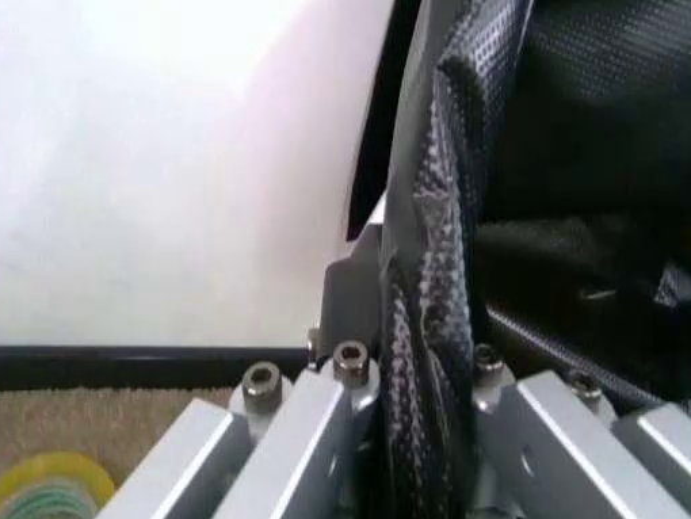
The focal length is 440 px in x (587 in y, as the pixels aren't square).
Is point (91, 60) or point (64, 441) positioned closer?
point (91, 60)

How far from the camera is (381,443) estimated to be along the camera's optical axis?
9.2cm

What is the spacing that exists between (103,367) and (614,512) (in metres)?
0.483

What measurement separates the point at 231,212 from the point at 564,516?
341 millimetres

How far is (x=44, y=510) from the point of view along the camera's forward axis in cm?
38.5

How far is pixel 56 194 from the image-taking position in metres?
0.331

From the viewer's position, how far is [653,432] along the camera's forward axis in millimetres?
73

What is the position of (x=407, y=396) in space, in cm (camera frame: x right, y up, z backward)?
(1.3, -2.1, -9.0)

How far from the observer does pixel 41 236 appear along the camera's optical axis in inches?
13.72

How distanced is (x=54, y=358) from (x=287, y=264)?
0.773 ft

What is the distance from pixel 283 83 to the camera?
0.321 meters

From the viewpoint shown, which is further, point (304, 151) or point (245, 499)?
point (304, 151)

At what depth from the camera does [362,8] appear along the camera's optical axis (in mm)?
302

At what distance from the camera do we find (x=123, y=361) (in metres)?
0.449

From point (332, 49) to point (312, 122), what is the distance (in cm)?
4.8

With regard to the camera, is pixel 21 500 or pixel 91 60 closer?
pixel 91 60

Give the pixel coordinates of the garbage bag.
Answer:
(430, 373)

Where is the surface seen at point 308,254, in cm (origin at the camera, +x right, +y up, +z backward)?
(-3.6, 0.4, -42.7)

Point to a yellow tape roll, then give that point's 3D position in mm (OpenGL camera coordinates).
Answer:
[30,500], at (-267, -153, -375)
